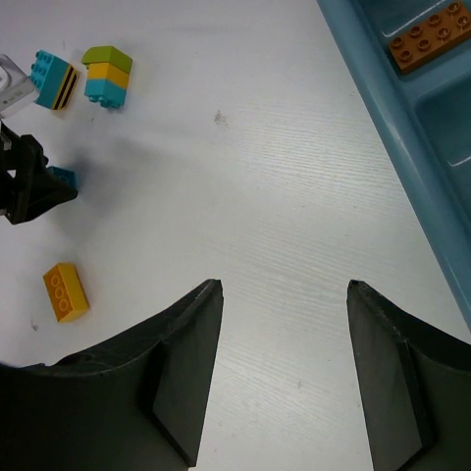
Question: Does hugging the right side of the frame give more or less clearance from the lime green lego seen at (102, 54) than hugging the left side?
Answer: more

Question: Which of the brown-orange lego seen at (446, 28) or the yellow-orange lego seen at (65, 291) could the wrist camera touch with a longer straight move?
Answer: the yellow-orange lego

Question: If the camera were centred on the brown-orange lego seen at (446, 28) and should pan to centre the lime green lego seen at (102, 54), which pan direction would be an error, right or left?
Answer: right

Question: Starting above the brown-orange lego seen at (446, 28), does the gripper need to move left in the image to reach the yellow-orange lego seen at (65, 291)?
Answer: yes

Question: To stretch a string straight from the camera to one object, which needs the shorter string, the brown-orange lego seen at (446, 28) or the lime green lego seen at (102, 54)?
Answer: the brown-orange lego

